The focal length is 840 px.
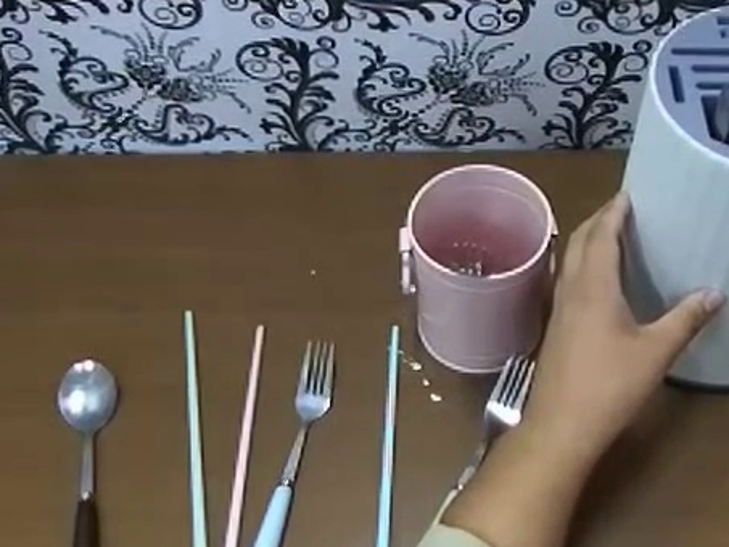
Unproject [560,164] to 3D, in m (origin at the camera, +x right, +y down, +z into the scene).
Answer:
(0.171, -0.095, 0.721)

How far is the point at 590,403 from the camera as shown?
44.3 centimetres

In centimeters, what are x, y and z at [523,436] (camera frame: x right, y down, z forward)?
(8.7, 8.9, 44.8)

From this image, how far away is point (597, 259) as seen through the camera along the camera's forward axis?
0.48 meters

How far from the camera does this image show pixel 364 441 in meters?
0.57

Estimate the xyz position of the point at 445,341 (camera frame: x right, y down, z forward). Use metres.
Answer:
(0.057, 0.047, 0.580)

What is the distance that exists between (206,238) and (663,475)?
403 mm

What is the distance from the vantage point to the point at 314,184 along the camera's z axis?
2.433ft

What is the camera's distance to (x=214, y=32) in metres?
0.67

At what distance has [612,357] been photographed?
0.45 meters

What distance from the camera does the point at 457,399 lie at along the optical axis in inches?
23.13

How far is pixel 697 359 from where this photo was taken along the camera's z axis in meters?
0.53

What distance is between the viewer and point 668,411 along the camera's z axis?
555 millimetres
